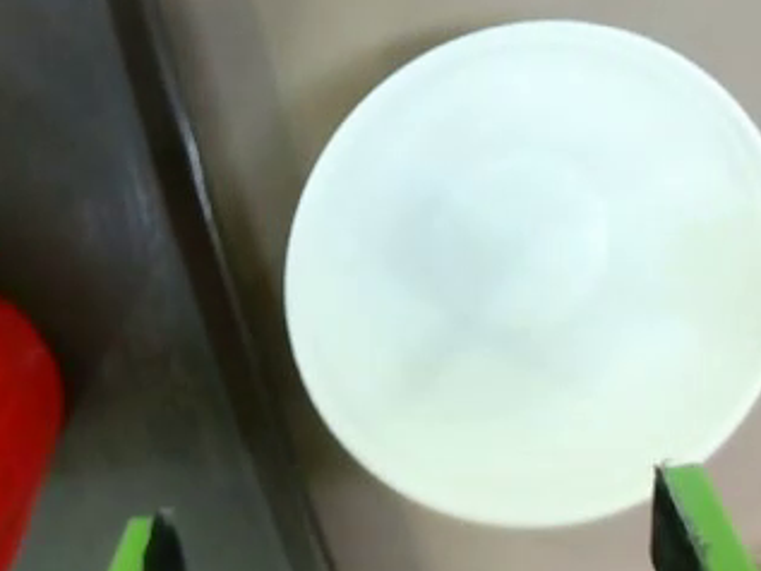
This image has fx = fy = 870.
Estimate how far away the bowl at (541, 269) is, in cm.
22.7
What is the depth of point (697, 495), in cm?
11.9
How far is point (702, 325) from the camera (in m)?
0.219
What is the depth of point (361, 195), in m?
0.212
